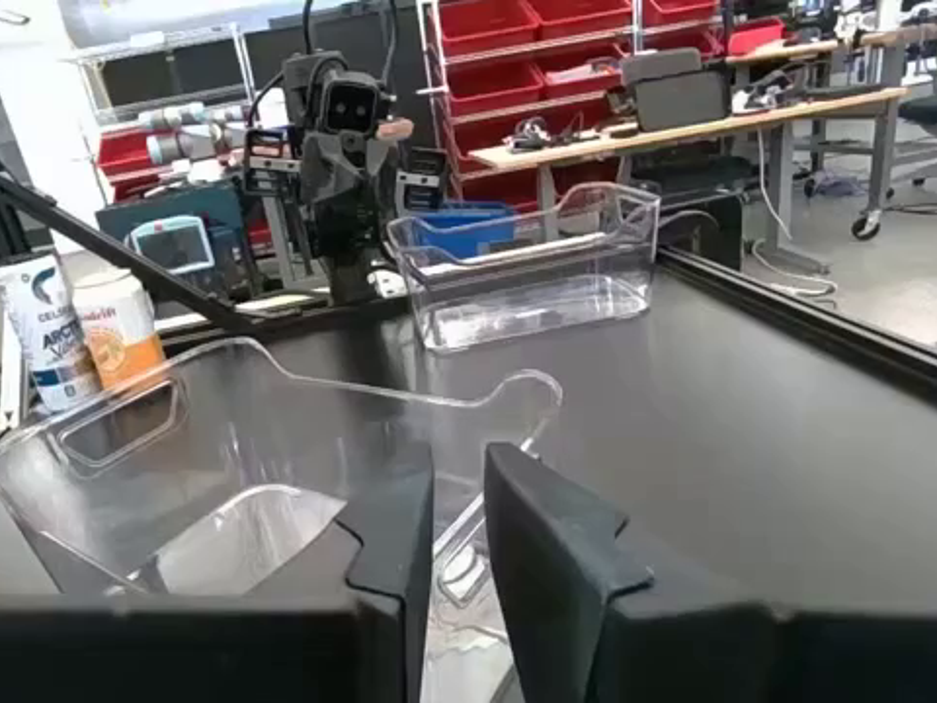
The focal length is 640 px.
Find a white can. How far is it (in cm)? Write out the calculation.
Position in the image: (30, 280)
Edges: (19, 341), (76, 319)
Apparent span = sqrt((76 - 19)**2 + (341 - 319)**2) = 61 px
Real span ~ 5.7 cm
Depth = focal length * real span / apparent span = 640 * 5.7 / 61 = 59.8 cm
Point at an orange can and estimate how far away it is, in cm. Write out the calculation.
Position in the image: (112, 299)
Edges: (87, 336), (153, 313)
Apparent span = sqrt((153 - 87)**2 + (336 - 313)**2) = 70 px
Real span ~ 6.4 cm
Depth = focal length * real span / apparent span = 640 * 6.4 / 70 = 58.5 cm
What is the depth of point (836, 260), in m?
2.80
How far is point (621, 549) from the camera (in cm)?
6.9
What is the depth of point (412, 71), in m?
3.63
